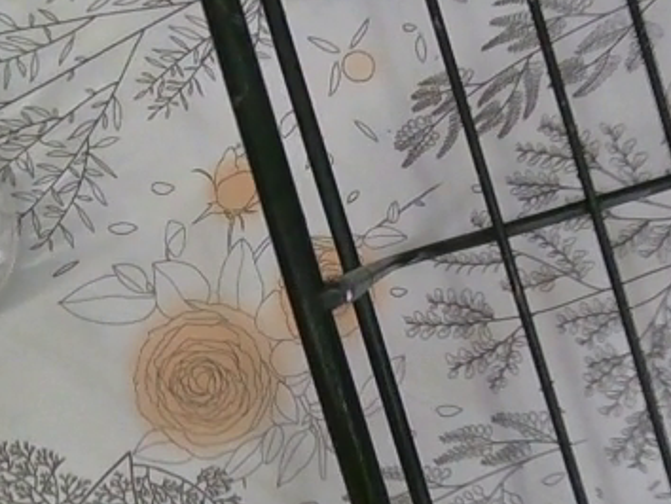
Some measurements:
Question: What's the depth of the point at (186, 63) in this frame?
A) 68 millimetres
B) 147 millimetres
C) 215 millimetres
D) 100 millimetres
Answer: C

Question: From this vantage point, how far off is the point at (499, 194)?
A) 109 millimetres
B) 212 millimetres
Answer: B

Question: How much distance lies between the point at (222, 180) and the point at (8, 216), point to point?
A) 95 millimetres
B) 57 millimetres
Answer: B

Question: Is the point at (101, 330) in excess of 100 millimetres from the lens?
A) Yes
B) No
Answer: A

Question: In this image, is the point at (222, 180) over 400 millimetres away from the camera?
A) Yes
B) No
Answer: B

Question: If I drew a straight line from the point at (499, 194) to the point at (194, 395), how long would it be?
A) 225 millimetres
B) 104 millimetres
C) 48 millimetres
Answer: B

